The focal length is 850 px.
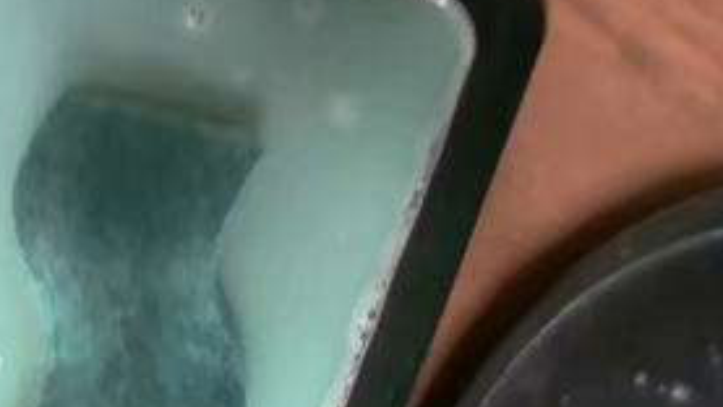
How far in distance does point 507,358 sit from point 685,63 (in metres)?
0.14

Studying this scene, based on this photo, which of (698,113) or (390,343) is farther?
(698,113)

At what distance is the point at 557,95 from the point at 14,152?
0.19 metres

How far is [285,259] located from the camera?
0.28m

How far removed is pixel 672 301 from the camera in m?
0.32

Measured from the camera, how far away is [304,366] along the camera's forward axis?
10.75 inches

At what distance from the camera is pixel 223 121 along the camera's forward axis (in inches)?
10.73

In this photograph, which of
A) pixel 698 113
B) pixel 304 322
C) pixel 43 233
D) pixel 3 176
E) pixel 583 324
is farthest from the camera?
pixel 698 113

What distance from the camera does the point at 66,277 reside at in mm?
229

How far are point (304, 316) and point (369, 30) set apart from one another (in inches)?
3.84

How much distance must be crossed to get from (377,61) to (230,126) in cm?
5.4

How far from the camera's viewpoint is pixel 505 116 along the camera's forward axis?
0.29 meters

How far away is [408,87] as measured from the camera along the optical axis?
0.29 metres

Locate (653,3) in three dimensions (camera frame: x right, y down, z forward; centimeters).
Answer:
(10.7, -7.3, 33.4)

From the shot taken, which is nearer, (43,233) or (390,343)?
(43,233)

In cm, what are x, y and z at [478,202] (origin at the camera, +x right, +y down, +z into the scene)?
(3.7, 0.0, 28.3)

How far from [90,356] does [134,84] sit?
0.09 m

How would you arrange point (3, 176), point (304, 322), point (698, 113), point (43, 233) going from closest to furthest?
point (43, 233)
point (3, 176)
point (304, 322)
point (698, 113)

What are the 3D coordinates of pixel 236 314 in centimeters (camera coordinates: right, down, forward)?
(-4.0, 3.6, 26.8)

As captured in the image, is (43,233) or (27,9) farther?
(27,9)

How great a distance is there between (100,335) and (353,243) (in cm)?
9.1

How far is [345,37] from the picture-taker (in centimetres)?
28.7

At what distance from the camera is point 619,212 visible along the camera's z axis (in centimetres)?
32.2
